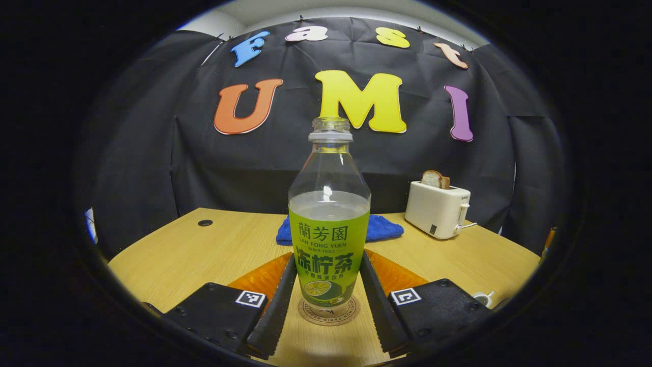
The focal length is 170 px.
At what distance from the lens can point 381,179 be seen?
1.706 ft

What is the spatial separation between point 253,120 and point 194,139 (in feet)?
0.981

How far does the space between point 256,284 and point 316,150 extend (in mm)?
112

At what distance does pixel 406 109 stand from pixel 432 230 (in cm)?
47.3

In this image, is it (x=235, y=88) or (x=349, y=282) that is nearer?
(x=349, y=282)

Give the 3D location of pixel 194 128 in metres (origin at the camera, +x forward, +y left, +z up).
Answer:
(0.486, 0.564, 0.283)

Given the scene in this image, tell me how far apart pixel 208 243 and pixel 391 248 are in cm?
43.9

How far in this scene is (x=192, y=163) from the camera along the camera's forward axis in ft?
1.699

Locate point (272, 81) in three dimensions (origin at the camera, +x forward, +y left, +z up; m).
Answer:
(0.494, 0.211, 0.472)

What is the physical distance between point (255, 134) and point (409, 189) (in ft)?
1.951

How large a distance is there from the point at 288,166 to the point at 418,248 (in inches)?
18.49

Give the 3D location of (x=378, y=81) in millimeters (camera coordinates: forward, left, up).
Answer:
(467, -197, 445)

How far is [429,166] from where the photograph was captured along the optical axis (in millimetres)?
532

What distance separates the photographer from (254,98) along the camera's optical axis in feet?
1.643

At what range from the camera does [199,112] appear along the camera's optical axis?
48.0 centimetres

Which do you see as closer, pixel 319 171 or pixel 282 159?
pixel 319 171

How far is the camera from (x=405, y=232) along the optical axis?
415 millimetres

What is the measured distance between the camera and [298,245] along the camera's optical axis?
10.5 cm

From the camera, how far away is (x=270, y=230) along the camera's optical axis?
16.53 inches

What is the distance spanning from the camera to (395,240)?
1.218 feet
